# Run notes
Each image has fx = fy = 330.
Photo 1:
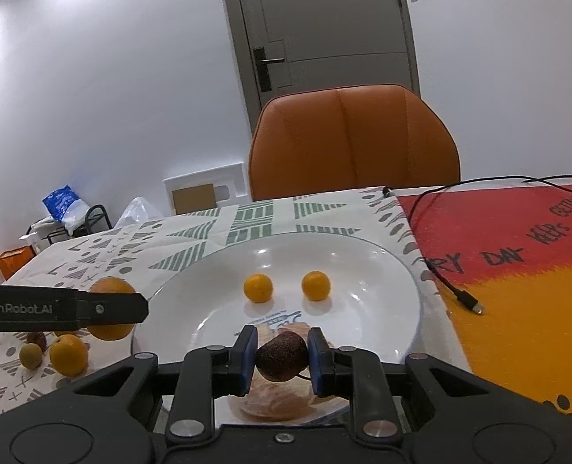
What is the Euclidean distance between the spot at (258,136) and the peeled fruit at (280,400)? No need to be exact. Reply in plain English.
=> It's about 0.6 meters.
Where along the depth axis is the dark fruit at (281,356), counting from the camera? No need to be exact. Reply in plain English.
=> Looks like 0.1 meters.
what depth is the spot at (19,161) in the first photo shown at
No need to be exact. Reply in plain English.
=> Roughly 1.7 meters.
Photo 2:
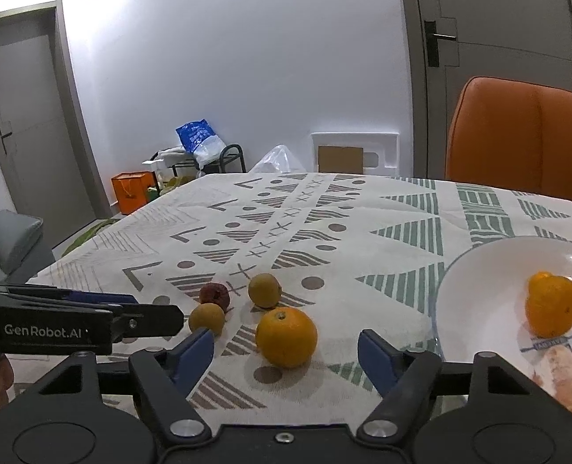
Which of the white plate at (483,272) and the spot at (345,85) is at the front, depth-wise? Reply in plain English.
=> The white plate at (483,272) is closest.
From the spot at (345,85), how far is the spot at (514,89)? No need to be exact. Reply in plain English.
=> That's roughly 1.1 meters.
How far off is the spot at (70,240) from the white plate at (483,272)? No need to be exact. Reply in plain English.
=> I'd say 2.9 meters.
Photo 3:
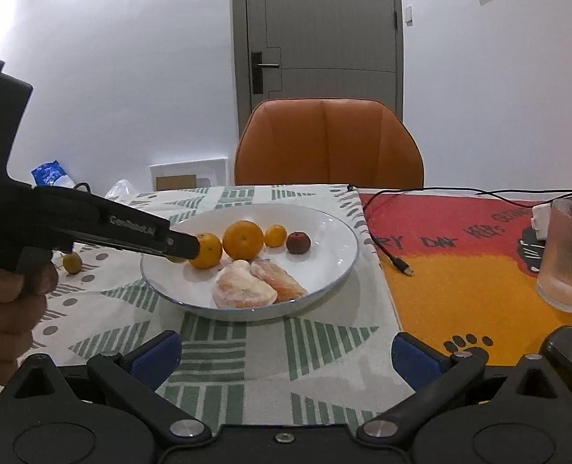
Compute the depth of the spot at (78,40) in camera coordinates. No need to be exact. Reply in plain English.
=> It's 1.5 meters away.
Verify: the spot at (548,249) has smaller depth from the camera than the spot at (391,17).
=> yes
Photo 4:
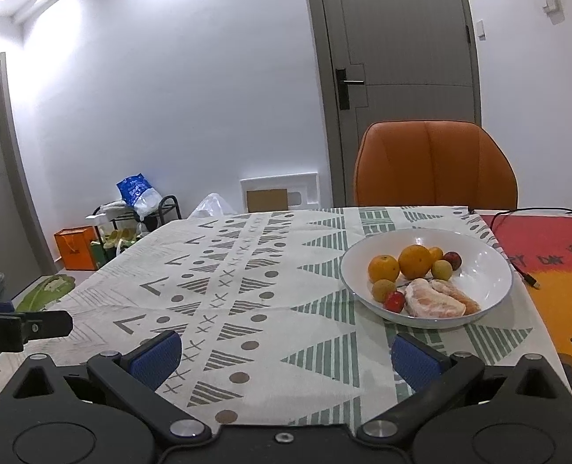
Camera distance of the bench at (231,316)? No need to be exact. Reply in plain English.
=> Its depth is about 0.4 meters.
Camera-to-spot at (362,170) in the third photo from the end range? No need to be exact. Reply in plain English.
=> 1.7 meters from the camera.
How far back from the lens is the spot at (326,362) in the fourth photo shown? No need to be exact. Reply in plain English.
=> Somewhere near 0.3 meters.
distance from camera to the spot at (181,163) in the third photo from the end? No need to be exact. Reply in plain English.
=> It's 2.0 meters away.
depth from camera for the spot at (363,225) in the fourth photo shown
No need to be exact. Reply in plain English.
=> Estimated at 0.6 meters.
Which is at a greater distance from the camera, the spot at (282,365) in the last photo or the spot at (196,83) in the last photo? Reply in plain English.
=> The spot at (196,83) in the last photo, by depth.
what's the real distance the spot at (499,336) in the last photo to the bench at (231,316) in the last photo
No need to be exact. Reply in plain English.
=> That's roughly 0.3 meters.
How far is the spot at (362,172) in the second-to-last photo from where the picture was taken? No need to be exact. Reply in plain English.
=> Roughly 0.8 meters from the viewpoint.
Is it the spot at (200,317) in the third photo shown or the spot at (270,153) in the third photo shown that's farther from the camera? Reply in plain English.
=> The spot at (270,153) in the third photo shown is the more distant one.
